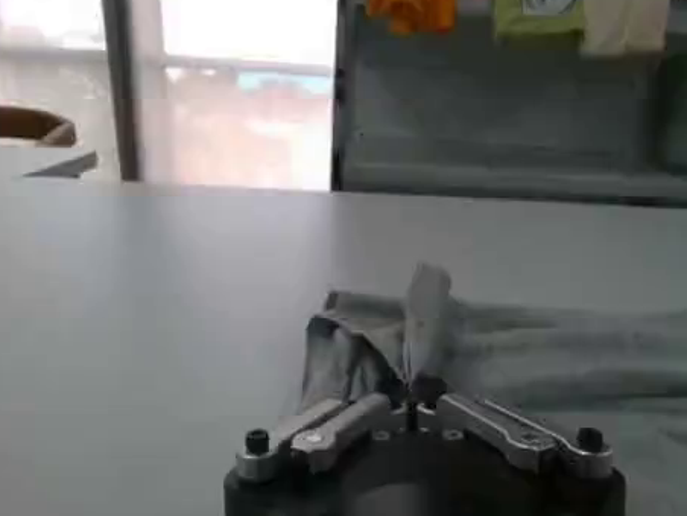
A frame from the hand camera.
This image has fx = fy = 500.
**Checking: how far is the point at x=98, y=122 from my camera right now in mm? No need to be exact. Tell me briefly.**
About 1744 millimetres.

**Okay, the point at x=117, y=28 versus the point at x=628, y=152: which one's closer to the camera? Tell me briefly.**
Going with the point at x=628, y=152.

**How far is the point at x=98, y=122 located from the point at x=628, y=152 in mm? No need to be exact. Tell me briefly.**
The distance is about 1631 millimetres.

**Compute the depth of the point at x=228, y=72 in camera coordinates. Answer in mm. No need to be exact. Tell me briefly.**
1646 millimetres.

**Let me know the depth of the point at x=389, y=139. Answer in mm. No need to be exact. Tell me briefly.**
Approximately 1118 millimetres.

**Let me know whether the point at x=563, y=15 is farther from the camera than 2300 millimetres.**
no

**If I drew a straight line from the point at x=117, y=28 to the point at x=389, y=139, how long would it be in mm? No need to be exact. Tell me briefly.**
I get 1042 millimetres.

